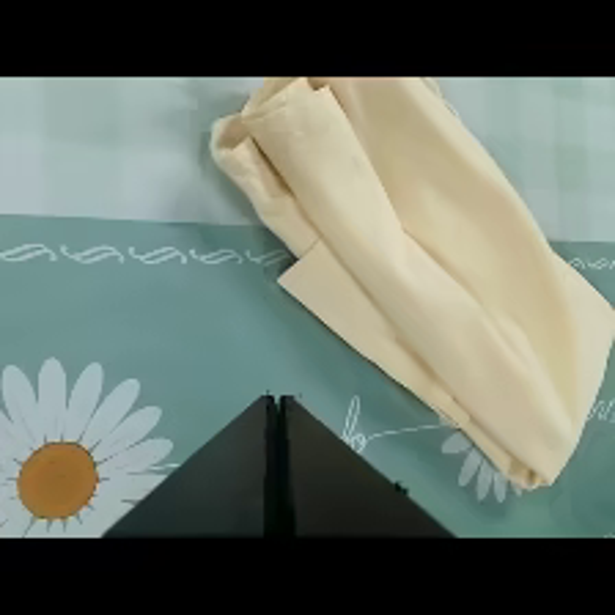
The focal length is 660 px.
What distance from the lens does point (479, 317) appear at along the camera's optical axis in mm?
408

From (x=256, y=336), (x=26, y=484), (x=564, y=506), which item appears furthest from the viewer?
(x=564, y=506)

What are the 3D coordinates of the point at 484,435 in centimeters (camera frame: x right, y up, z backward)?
(13.8, -8.1, -45.9)

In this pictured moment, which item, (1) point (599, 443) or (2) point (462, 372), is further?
(1) point (599, 443)

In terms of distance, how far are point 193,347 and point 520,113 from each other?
0.32 metres

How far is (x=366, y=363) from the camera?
0.43 meters

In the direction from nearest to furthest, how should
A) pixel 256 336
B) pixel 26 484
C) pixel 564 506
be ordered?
pixel 26 484 < pixel 256 336 < pixel 564 506

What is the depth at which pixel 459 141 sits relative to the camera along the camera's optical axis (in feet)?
1.30

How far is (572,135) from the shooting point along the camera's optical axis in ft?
1.76

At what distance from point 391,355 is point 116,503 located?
0.19 metres

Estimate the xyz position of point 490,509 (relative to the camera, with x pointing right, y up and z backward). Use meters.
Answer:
(0.146, -0.138, -0.474)

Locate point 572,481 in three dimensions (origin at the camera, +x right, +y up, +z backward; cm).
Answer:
(22.5, -12.9, -52.0)

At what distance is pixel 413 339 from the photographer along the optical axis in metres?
0.41

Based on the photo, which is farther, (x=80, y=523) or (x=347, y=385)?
(x=347, y=385)

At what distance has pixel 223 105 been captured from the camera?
38.6 centimetres

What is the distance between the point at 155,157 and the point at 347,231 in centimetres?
11.4

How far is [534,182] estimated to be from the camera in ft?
1.68

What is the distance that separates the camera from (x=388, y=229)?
0.38m

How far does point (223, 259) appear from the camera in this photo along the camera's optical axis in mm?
382

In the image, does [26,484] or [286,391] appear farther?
[286,391]

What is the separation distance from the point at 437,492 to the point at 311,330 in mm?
148

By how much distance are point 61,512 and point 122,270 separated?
0.13 metres

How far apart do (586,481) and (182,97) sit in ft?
1.39
